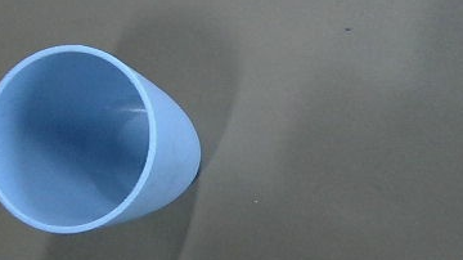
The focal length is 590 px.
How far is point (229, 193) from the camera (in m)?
0.34
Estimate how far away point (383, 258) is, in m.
0.33
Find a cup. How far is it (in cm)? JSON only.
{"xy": [89, 148], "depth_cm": 33.2}
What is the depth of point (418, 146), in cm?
32.8
